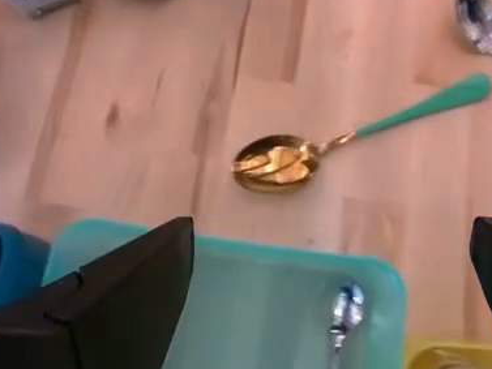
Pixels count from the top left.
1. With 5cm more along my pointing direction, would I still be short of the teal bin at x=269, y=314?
Yes.
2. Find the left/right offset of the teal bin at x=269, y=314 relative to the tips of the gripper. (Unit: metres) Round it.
Laterally, the teal bin at x=269, y=314 lies away from the gripper tips by 0.03m left.
